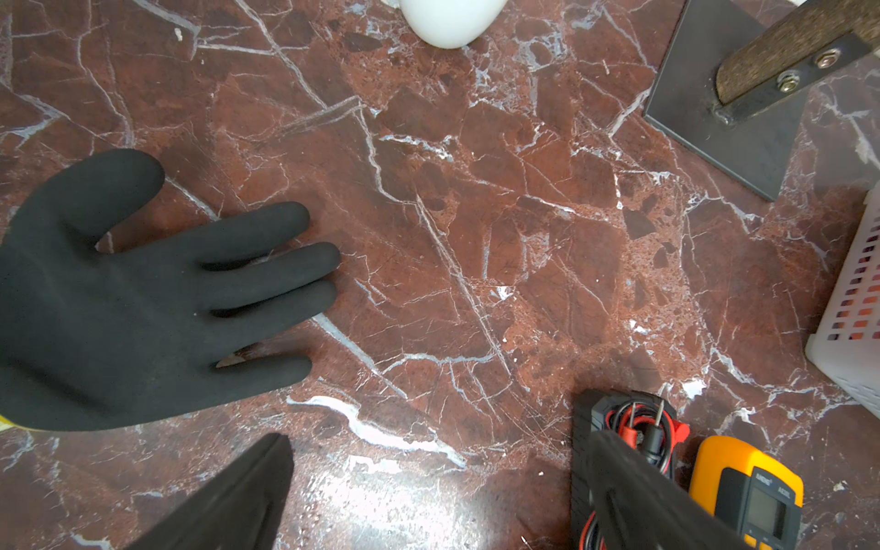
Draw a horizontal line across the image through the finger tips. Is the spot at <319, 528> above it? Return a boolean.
False.

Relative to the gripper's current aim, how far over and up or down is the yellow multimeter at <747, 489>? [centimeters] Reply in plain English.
20.2 centimetres right and 12.1 centimetres down to line up with the yellow multimeter at <747, 489>.

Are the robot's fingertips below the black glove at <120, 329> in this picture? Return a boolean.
True.

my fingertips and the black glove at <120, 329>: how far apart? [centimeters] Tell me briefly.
17.8 centimetres away.

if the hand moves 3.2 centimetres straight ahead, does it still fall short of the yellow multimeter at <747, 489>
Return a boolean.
true

